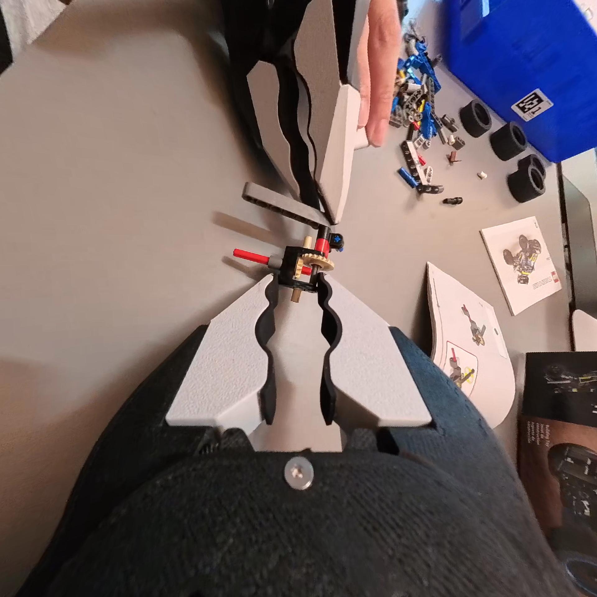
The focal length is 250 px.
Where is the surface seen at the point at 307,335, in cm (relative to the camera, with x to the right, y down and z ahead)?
(0.6, 2.5, 17.3)

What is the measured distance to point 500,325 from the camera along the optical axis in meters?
0.27

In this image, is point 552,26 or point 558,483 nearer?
point 558,483

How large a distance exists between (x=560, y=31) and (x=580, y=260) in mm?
307

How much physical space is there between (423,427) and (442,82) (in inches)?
16.85

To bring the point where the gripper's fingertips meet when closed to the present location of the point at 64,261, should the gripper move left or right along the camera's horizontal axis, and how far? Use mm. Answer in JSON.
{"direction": "left", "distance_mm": 116}

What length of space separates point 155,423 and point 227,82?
0.741ft

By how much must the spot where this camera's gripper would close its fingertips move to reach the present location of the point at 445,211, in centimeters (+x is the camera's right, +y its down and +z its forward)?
(15.9, -7.9, 11.7)

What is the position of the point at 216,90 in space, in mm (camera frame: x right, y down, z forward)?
(-58, -149, 179)

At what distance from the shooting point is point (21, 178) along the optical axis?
12.3 cm

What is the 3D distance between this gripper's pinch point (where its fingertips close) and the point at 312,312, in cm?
3.6

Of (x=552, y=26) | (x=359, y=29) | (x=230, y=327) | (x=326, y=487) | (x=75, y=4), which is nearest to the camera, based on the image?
(x=326, y=487)

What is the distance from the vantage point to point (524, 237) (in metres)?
0.32

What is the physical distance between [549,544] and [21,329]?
15.10 inches

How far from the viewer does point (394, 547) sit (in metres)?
0.04

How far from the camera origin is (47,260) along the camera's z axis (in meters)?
0.12

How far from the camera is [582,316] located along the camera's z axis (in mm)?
352

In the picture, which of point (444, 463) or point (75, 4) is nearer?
point (444, 463)

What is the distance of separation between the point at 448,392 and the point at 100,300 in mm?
156

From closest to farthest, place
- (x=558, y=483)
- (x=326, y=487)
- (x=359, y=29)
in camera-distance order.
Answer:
(x=326, y=487) < (x=359, y=29) < (x=558, y=483)

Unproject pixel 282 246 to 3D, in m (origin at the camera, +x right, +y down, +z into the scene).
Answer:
(-0.012, -0.037, 0.178)

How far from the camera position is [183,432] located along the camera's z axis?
0.06m

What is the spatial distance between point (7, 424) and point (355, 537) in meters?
0.15

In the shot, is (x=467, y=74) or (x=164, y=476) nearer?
(x=164, y=476)

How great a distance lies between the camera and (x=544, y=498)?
213 mm

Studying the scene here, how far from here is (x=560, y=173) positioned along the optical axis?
1.432ft

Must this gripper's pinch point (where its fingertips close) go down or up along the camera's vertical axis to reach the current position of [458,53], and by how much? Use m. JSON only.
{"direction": "up", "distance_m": 0.291}
